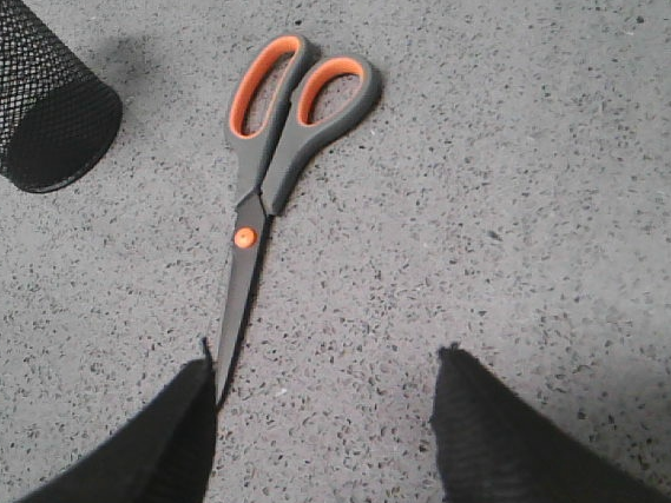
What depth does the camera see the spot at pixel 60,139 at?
31.8 centimeters
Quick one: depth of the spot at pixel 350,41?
31.5 centimeters
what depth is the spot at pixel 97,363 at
27.5 centimeters
